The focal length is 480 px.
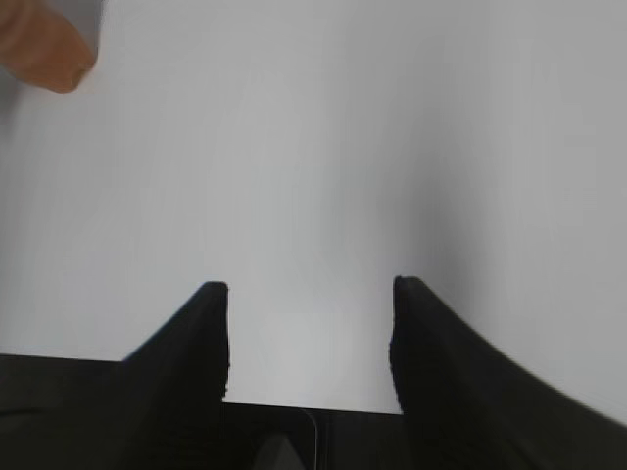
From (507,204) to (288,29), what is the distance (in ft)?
0.723

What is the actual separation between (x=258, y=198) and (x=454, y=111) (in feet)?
0.547

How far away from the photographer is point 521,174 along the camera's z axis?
0.365 metres

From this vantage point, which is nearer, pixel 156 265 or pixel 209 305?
pixel 209 305

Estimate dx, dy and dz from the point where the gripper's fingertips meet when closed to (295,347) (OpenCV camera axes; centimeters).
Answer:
(-1.4, 7.2, 24.0)

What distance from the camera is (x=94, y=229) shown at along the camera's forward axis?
379 millimetres

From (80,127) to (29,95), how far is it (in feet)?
0.171

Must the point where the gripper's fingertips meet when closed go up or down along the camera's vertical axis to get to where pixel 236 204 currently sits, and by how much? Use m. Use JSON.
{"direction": "up", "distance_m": 0.036}

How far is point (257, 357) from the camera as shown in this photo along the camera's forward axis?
36.2cm

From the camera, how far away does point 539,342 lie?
0.352 m

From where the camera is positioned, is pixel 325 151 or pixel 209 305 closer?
pixel 209 305

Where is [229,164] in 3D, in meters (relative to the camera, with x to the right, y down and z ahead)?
(-0.068, -0.042, 0.379)

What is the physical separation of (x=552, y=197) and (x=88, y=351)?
369 mm

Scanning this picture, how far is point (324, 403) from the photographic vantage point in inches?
14.02

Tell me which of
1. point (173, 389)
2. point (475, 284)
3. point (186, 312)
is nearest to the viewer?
point (173, 389)

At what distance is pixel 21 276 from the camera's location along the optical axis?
0.378m

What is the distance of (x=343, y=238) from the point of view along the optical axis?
0.367m

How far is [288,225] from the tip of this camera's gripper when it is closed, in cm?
25.1

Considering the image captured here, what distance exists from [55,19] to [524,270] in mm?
391

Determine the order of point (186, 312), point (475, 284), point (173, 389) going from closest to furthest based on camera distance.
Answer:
point (173, 389), point (186, 312), point (475, 284)

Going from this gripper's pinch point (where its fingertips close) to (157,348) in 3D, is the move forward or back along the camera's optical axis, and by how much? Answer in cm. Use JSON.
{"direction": "back", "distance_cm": 3.4}

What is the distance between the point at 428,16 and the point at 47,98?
31.4 cm

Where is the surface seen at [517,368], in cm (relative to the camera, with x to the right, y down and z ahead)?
(3.3, 2.5, 8.0)

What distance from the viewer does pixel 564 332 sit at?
35.2cm

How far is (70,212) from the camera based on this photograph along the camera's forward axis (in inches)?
15.02

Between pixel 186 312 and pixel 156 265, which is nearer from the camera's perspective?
pixel 186 312

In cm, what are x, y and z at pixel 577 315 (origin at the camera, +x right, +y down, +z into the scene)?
(19.0, 7.2, 35.3)
